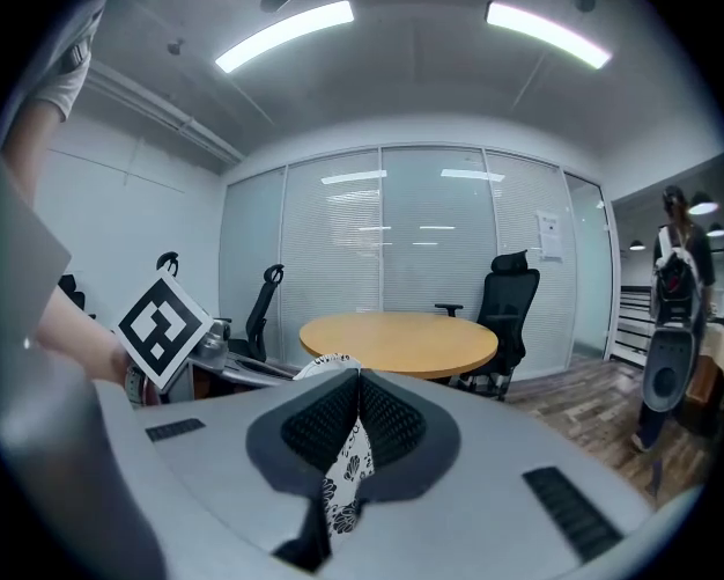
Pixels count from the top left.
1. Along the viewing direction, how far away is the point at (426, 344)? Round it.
25 in
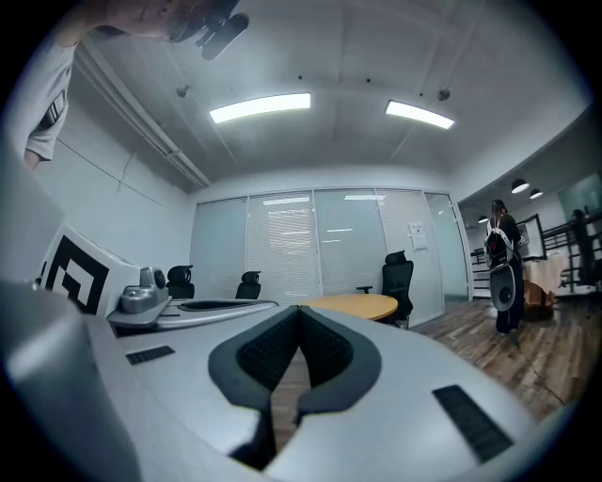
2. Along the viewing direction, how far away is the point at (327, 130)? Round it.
91 in
